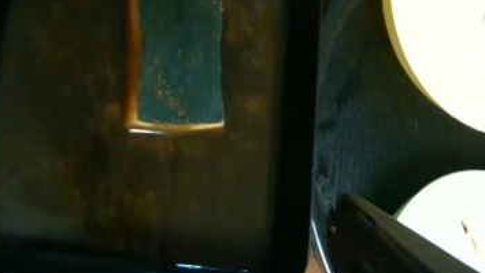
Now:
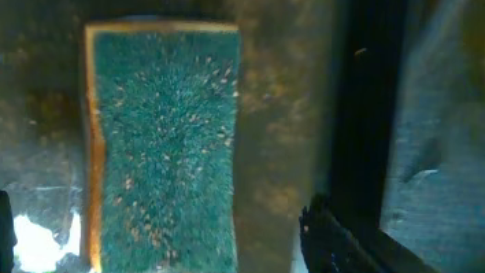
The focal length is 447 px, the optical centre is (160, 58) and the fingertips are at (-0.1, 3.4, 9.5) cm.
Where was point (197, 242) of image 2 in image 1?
[199, 103]
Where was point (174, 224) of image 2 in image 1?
[184, 93]
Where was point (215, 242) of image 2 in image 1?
[210, 101]
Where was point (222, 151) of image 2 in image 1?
[214, 46]
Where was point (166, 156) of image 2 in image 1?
[180, 47]
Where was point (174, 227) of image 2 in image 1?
[184, 96]
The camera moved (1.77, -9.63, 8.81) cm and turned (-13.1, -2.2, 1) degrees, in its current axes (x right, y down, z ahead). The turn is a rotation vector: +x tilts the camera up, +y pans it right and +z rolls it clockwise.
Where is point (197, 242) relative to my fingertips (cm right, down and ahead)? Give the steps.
Same point in image 1: (199, 103)
Lens distortion: small
With the camera's turn undone = (199, 103) rotated by (13.1, 2.2, -1) degrees = (216, -1)
Parallax in y = -1 - 242 = -243 px
Pixels from centre = -1 - 58 = -59 px
Depth = (focal length * move down - pixels from centre * move ahead) / parallax = (447 * (-9.63) - (-59) * 8.81) / (-243) = (-4304.61 - (-519.79)) / (-243) = -3784.82 / (-243) = 15.6 cm
Right of the camera = (x - centre x) * depth / focal length = (197 - 160) * 15.6 / 447 = 1.3 cm
Down from the camera = (y - centre y) * depth / focal length = (242 - 58) * 15.6 / 447 = 6.4 cm
From the fingertips = (right, down, depth) - fingertips = (1.3, 6.4, 15.6) - (-0.1, 3.4, 9.5) = (1.4, 3.0, 6.1) cm
If I closed now, would that point be between the fingertips? no
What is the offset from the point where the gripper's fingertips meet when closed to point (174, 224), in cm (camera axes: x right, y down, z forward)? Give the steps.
Same point in image 1: (184, 93)
Lens distortion: small
With the camera's turn undone = (184, 93) rotated by (13.1, 2.2, -1) degrees = (201, -10)
Parallax in y = -10 - 224 = -234 px
Pixels from centre = -10 - 58 = -68 px
Depth = (focal length * move down - pixels from centre * move ahead) / parallax = (447 * (-9.63) - (-68) * 8.81) / (-234) = (-4304.61 - (-599.08)) / (-234) = -3705.53 / (-234) = 15.8 cm
Right of the camera = (x - centre x) * depth / focal length = (174 - 160) * 15.8 / 447 = 0.5 cm
Down from the camera = (y - centre y) * depth / focal length = (224 - 58) * 15.8 / 447 = 5.9 cm
From the fingertips = (right, down, depth) - fingertips = (0.5, 5.9, 15.8) - (-0.1, 3.4, 9.5) = (0.6, 2.5, 6.3) cm
If I closed now, would that point be between the fingertips? no
